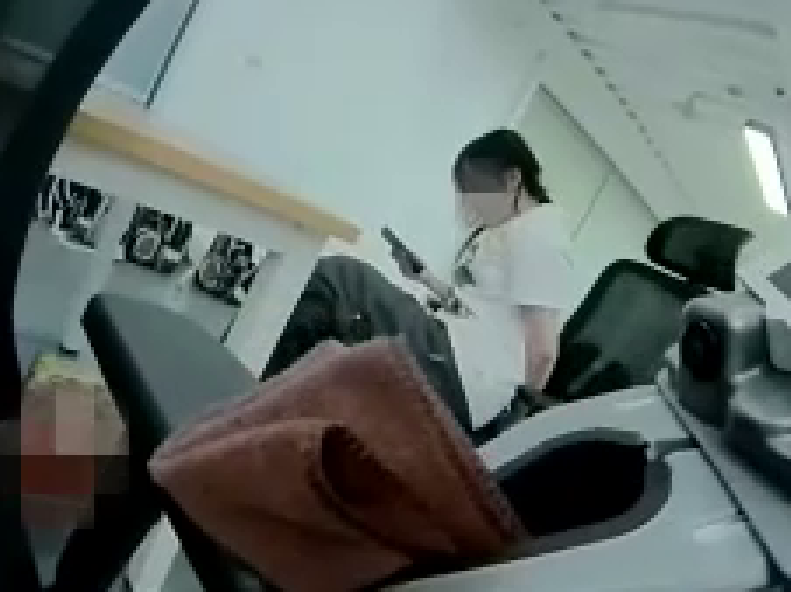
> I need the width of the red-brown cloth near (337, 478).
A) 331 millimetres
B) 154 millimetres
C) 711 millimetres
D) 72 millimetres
D
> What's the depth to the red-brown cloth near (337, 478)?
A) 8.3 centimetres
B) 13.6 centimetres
B
